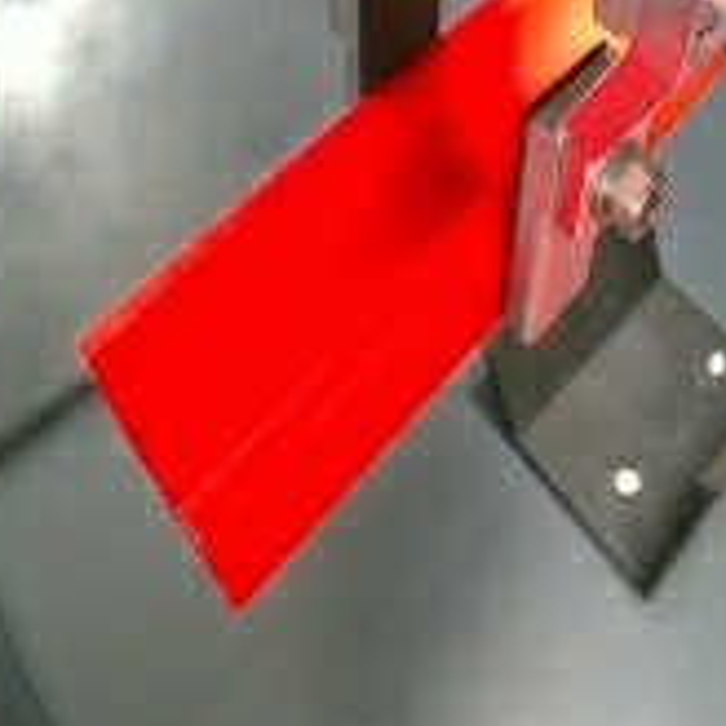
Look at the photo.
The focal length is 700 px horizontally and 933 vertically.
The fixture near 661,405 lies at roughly 326 millimetres from the camera.
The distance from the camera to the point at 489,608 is 290 millimetres.
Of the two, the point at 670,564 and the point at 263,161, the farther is the point at 263,161.
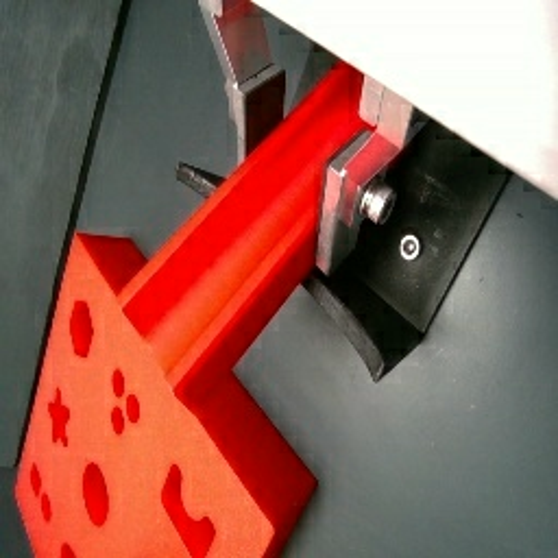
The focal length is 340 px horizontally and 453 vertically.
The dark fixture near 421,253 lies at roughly 169 millimetres from the camera.
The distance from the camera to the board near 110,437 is 247 millimetres.
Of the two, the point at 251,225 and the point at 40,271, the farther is the point at 40,271.
